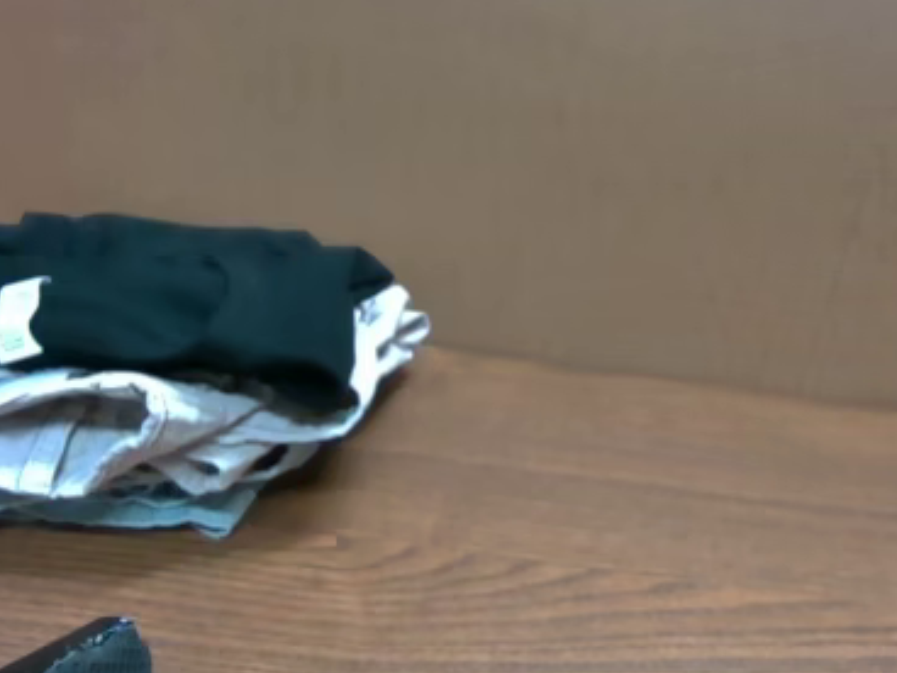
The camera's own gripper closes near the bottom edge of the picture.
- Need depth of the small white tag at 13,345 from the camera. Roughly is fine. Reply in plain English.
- Somewhere near 32 centimeters.
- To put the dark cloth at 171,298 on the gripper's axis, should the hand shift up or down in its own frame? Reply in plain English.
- Move down.
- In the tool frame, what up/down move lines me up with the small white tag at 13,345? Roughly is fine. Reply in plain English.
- The gripper should go 6 centimeters down.
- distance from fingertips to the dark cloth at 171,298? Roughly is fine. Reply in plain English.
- 29 centimeters, roughly.
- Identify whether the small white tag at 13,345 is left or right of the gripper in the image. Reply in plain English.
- Left!
